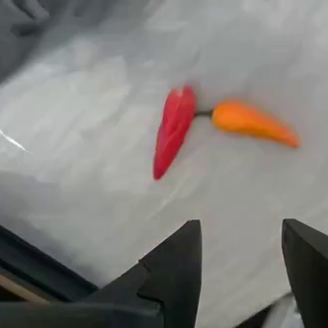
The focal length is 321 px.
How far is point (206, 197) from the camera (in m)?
0.201
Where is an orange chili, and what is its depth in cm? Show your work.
Position in the image: (254, 121)
Endpoints: (253, 136), (259, 110)
Apparent size = √((259 − 253)² + (136 − 110)²) = 27 px
Physical size ≈ 1.4 cm
Distance from the camera = focal length × physical size ÷ apparent size = 321 × 1.4 ÷ 27 = 16.6 cm
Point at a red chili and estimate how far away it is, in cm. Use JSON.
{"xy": [174, 130], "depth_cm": 16.7}
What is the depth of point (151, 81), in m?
0.167
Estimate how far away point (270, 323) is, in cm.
23.5
